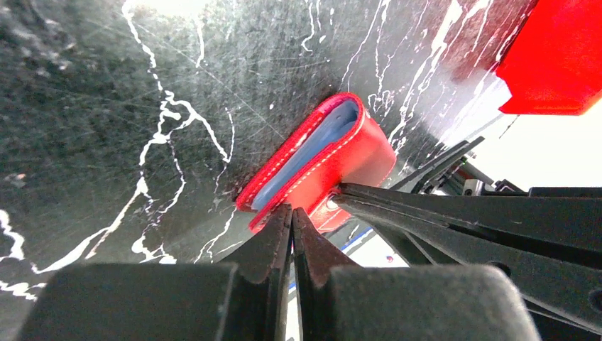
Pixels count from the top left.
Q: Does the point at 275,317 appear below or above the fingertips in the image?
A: below
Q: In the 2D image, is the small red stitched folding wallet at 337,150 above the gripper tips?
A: yes
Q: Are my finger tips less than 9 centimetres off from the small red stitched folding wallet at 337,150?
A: yes
